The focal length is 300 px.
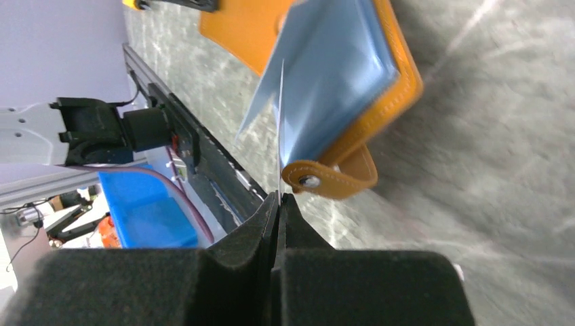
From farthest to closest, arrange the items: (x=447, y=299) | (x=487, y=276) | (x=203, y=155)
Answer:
(x=203, y=155) > (x=487, y=276) > (x=447, y=299)

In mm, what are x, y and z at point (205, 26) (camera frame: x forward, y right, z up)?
(207, -62, 95)

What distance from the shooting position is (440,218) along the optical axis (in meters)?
0.15

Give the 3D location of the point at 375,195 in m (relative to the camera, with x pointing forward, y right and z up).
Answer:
(0.176, 0.049, -0.020)

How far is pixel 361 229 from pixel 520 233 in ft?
0.30

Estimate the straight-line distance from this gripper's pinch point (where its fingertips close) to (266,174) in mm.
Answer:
129

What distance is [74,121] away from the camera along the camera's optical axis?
0.37 meters

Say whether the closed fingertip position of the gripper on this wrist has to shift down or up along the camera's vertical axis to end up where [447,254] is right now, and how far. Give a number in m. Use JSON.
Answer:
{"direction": "down", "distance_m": 0.028}

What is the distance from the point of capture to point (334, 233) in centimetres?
21.7

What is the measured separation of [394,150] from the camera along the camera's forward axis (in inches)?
6.17

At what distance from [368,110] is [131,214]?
1.867ft

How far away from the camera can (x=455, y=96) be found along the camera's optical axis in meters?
0.12

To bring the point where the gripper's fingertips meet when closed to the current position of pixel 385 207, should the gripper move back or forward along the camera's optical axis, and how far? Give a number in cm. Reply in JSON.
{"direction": "forward", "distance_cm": 2.3}

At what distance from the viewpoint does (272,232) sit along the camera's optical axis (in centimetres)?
9.2

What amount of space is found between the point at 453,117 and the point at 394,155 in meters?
0.04

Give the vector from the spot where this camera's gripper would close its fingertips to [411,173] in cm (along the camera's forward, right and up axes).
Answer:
(0.3, 6.7, 1.3)

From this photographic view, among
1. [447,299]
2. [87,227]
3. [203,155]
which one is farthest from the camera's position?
[87,227]

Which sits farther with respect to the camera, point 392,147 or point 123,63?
point 123,63

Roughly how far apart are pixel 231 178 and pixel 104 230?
27.05 inches

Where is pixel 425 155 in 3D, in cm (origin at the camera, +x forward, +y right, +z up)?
(14.3, 6.5, 0.3)

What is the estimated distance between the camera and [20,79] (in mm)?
549

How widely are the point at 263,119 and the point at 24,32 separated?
22.01 inches

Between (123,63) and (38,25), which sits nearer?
(38,25)

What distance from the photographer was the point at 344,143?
13.1cm

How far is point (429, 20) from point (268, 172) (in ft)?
0.59

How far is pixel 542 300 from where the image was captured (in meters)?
0.12

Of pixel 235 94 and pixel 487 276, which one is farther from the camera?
pixel 235 94
